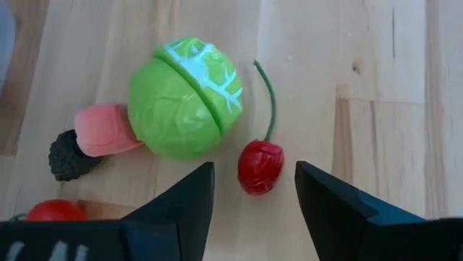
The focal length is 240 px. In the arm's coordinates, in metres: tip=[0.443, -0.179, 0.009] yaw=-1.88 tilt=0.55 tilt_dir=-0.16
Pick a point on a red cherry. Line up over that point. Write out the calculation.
Red cherry: at (260, 166)
Going straight down, the gripper lands at: (258, 170)
Gap right in the image ≈ 0.002 m
Gap up in the image ≈ 0.002 m
Image right, in the arm's axes = (cos(yaw), sin(yaw)) = (cos(-1.88), sin(-1.88)) = (-0.304, -0.953)
Image up, in the arm's axes = (-sin(yaw), cos(yaw)) = (0.953, -0.304)
Move = gap right × image right + gap up × image up = 0.002 × (-0.304, -0.953) + 0.002 × (0.953, -0.304) = (0.001, -0.003) m
Goal = tip + move = (0.443, -0.179) + (0.001, -0.003) = (0.444, -0.182) m
Length of the move = √(0.001² + (-0.003)²) = 0.003 m
Lined up to begin with (within 0.02 m)? 0.003 < 0.02, so yes
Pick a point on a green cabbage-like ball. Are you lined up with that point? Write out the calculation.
Green cabbage-like ball: at (186, 108)
Going straight down, the gripper lands at: (258, 170)
Gap right in the image ≈ -0.028 m
Gap up in the image ≈ 0.024 m
Image right, in the arm's axes = (cos(yaw), sin(yaw)) = (cos(-1.88), sin(-1.88)) = (-0.304, -0.953)
Image up, in the arm's axes = (-sin(yaw), cos(yaw)) = (0.953, -0.304)
Move = gap right × image right + gap up × image up = -0.028 × (-0.304, -0.953) + 0.024 × (0.953, -0.304) = (0.031, 0.019) m
Goal = tip + move = (0.443, -0.179) + (0.031, 0.019) = (0.474, -0.160) m
Length of the move = √(0.031² + 0.019²) = 0.036 m
Lined up (within 0.02 m)? 0.036 ≥ 0.02, so no
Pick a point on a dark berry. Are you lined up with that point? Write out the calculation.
Dark berry: at (69, 155)
Going straight down, the gripper lands at: (258, 170)
Gap right in the image ≈ -0.091 m
Gap up in the image ≈ 0.007 m
Image right, in the arm's axes = (cos(yaw), sin(yaw)) = (cos(-1.88), sin(-1.88)) = (-0.304, -0.953)
Image up, in the arm's axes = (-sin(yaw), cos(yaw)) = (0.953, -0.304)
Move = gap right × image right + gap up × image up = -0.091 × (-0.304, -0.953) + 0.007 × (0.953, -0.304) = (0.034, 0.085) m
Goal = tip + move = (0.443, -0.179) + (0.034, 0.085) = (0.477, -0.094) m
Length of the move = √(0.034² + 0.085²) = 0.092 m
Lined up (within 0.02 m)? 0.092 ≥ 0.02, so no
